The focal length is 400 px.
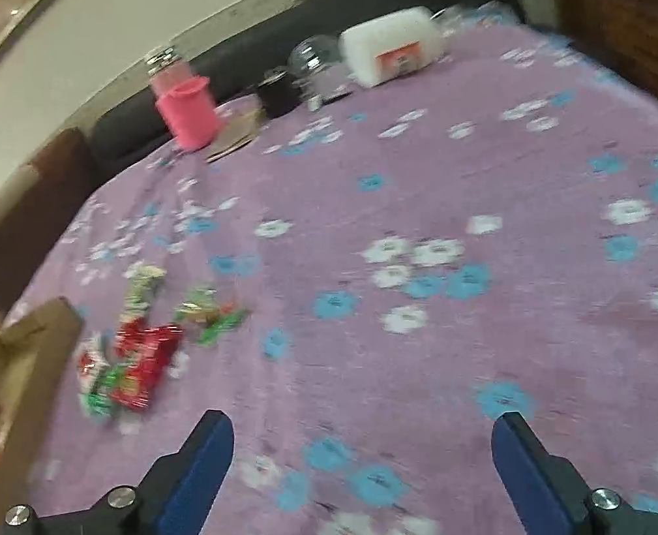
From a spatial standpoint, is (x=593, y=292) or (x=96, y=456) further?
(x=96, y=456)

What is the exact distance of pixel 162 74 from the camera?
535 millimetres

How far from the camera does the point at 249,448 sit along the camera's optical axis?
18.7 centimetres

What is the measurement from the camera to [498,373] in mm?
162

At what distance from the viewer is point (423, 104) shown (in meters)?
0.392

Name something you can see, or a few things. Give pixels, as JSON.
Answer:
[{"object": "box", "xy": [22, 380]}]

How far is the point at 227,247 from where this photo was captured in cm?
33.1

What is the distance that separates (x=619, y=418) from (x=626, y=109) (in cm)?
26.4

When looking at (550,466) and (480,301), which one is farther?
(480,301)

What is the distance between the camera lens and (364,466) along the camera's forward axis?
0.157 metres

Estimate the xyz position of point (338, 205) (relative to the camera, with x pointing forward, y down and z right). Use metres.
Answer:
(0.311, -0.049, 0.007)

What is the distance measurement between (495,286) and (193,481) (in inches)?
6.78

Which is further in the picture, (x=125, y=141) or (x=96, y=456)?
(x=125, y=141)

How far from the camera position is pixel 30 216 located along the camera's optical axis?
4.330 ft

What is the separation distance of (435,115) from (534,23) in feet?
4.919

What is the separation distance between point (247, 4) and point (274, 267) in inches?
63.04

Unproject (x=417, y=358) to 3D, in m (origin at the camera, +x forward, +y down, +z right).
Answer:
(0.186, 0.044, 0.042)

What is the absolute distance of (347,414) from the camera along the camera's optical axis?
179mm
